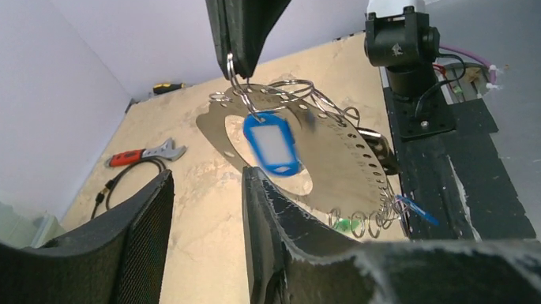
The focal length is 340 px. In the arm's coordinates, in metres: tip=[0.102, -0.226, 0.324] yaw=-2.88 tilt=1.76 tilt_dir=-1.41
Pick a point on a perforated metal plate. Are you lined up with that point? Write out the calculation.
Perforated metal plate: pixel (337, 158)
Going straight down, the gripper lands: below the picture
Offset right in the picture: about 0.050 m
Offset up in the picture: about 0.017 m
Picture right, in the arm's axes = (cos(yaw), sin(yaw)) = (cos(-2.88), sin(-2.88)) = (-0.966, -0.259)
Picture up, in the arm's axes = (-sin(yaw), cos(yaw)) = (0.259, -0.966)
Move = offset right * picture right + offset up * picture up = 0.050 * (-0.966, -0.259) + 0.017 * (0.259, -0.966) = (-0.044, -0.029) m
Goal = tip + move = (0.102, -0.226) + (-0.044, -0.029) = (0.058, -0.255) m
Distance to move = sqrt((-0.044)^2 + (-0.029)^2) = 0.053 m
Lined up (within 0.02 m)? 0.053 >= 0.02, so no
